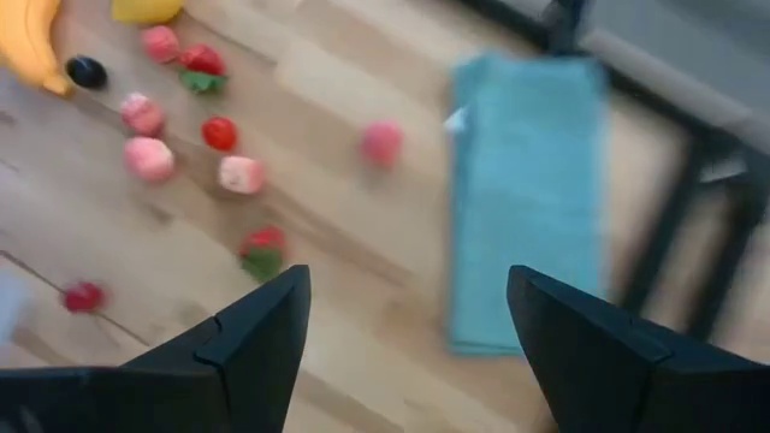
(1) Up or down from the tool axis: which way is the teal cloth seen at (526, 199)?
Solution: down
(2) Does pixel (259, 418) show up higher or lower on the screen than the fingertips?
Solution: lower
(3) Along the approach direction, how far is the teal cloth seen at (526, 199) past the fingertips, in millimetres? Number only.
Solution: 192
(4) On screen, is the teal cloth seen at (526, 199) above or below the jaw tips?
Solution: above
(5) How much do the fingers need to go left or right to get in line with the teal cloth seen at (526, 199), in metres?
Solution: right 0.099
